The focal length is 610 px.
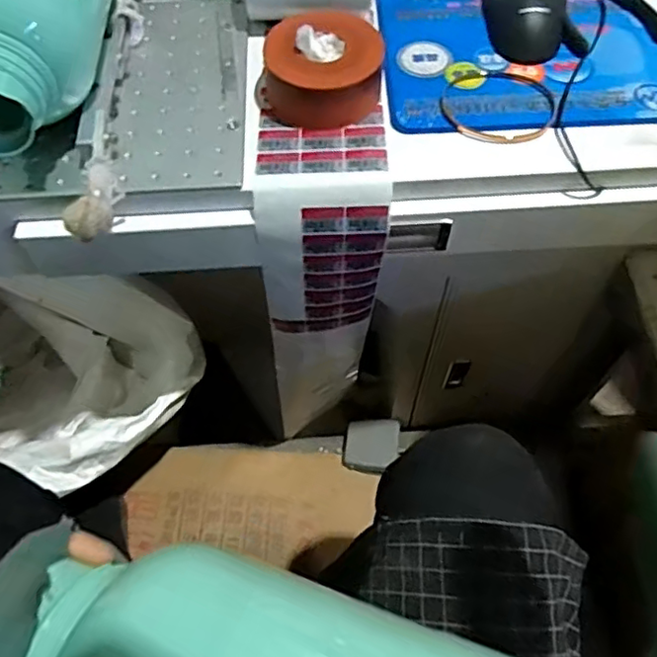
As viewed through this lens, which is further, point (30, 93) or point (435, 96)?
point (435, 96)

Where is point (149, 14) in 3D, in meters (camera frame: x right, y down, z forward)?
(-0.171, -0.302, 0.563)

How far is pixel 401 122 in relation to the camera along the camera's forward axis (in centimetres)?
50.1

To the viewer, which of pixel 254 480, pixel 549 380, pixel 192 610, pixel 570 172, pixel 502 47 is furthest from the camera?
pixel 254 480

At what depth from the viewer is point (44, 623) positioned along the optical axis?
0.927 ft

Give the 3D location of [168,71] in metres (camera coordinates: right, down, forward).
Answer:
(-0.143, -0.231, 0.531)

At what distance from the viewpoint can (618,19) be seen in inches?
21.65

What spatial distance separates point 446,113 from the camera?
503mm

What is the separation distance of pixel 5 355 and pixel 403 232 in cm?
89.2

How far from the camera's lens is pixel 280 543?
2.824ft

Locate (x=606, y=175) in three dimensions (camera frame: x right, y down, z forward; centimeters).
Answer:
(22.1, -12.3, 48.0)

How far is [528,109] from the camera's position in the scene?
501 mm

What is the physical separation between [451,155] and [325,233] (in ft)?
0.39

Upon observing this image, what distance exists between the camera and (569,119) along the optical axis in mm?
494

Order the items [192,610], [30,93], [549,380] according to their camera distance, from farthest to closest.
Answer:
[549,380]
[30,93]
[192,610]

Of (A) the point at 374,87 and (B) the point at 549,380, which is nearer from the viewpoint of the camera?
(A) the point at 374,87

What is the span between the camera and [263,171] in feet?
1.56

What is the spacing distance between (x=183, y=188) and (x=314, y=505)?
553 mm

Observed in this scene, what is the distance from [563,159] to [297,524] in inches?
24.02

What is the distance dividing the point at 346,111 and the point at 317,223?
0.340ft

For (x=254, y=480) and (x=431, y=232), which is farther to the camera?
(x=254, y=480)

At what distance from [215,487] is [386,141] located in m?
0.59

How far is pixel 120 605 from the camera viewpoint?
266 mm
